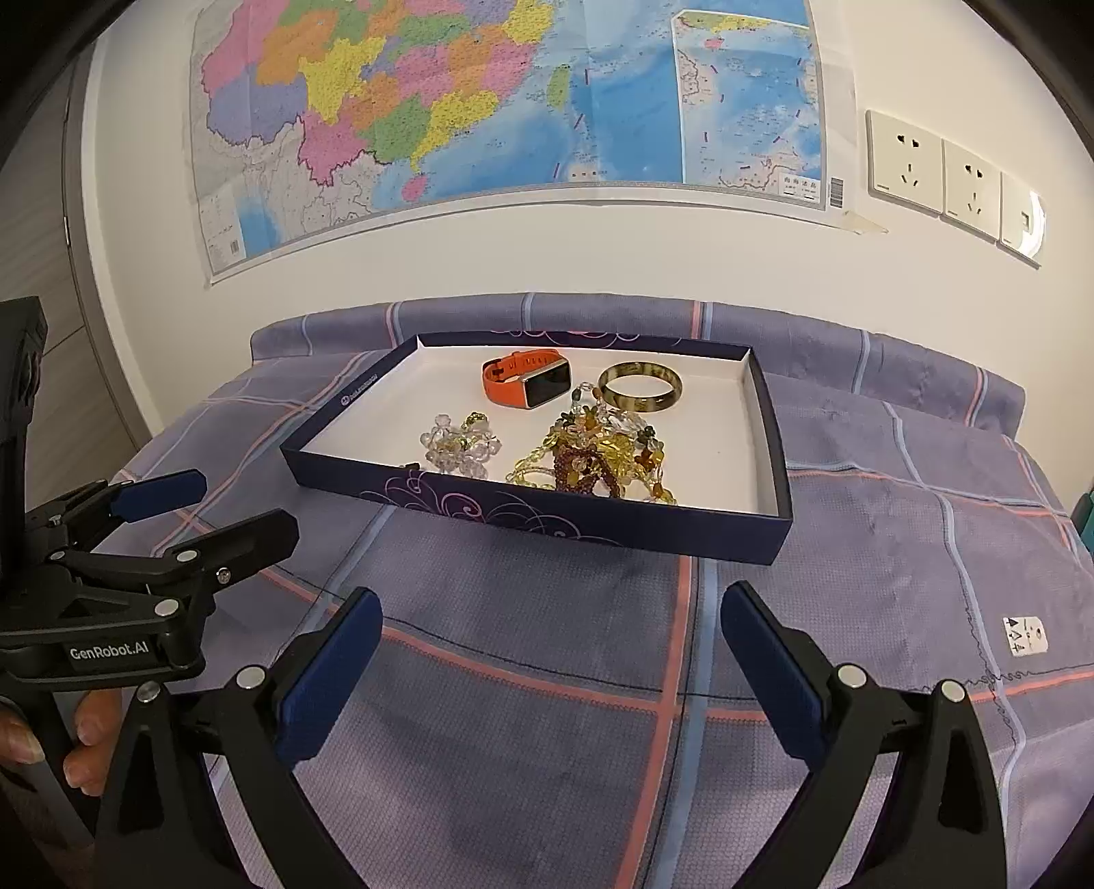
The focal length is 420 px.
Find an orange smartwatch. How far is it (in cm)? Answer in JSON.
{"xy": [533, 377], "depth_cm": 28.0}
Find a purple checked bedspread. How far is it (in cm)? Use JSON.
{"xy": [552, 717], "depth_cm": 13.2}
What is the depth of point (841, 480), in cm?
20.6
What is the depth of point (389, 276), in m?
0.43
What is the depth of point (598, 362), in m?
0.33
